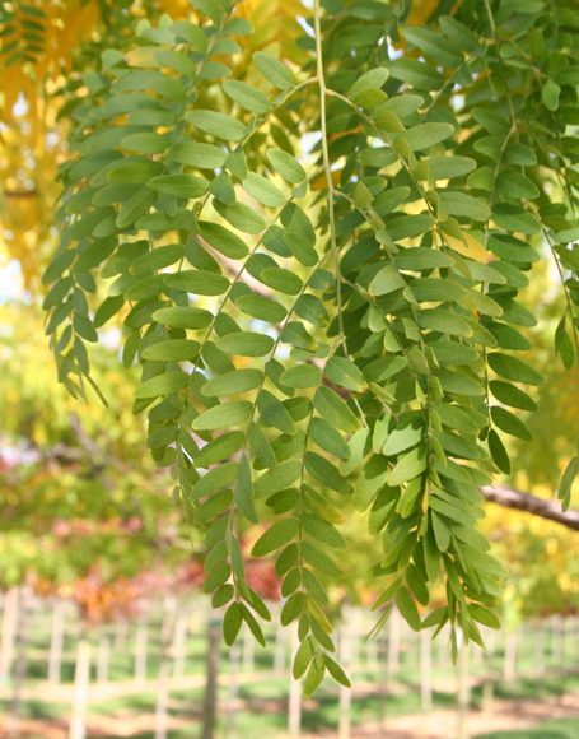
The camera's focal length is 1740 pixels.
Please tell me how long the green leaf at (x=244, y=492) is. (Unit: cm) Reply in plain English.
2.6 cm or so.
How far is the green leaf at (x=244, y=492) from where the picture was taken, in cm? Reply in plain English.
I'd say 70.6 cm.
